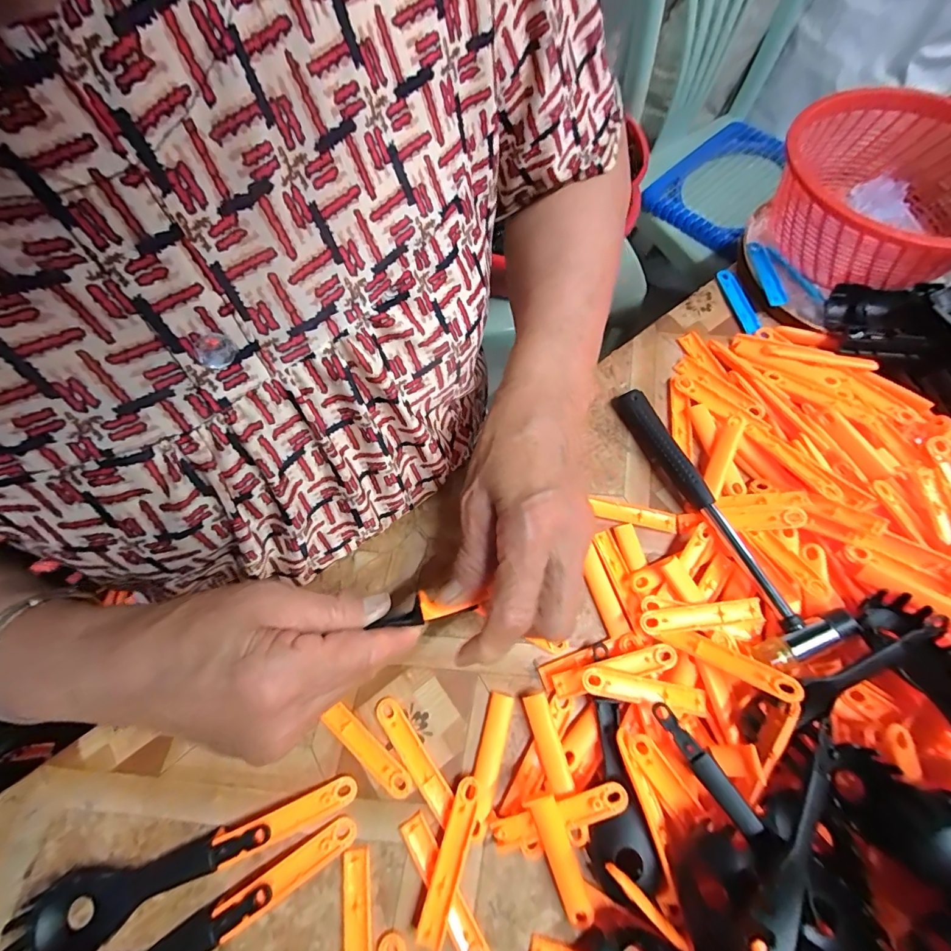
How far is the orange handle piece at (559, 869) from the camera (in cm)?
23.0
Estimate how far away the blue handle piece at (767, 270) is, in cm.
37.6
